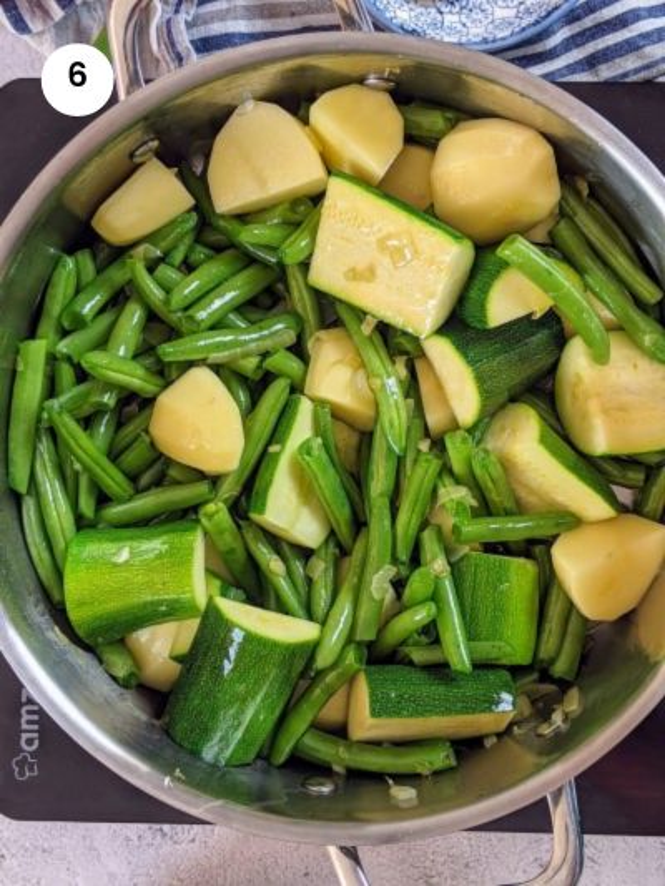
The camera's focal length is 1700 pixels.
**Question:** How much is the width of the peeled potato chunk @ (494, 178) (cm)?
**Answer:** 4.8

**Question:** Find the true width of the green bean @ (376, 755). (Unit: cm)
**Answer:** 1.1

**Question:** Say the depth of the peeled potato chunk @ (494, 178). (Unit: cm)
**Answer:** 65.4

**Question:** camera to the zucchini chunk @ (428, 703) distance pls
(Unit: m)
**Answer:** 0.668

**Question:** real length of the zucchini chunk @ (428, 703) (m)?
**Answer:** 0.065

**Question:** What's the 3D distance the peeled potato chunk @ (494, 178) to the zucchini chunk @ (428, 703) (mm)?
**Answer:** 206

